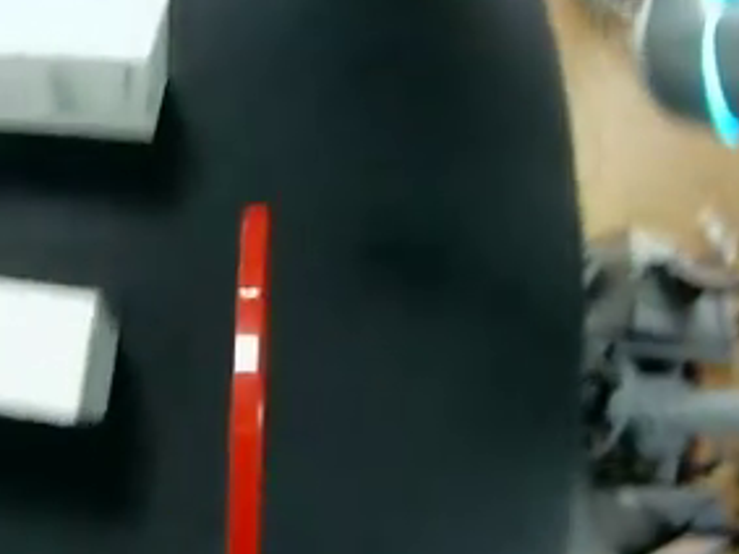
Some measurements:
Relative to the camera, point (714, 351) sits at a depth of 1231mm.
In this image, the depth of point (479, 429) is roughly 425mm.
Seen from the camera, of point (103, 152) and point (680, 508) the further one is point (680, 508).
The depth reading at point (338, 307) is 408mm.
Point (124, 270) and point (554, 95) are 467mm apart.
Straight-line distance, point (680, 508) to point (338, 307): 1049mm.
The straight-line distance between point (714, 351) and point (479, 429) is 1146mm.
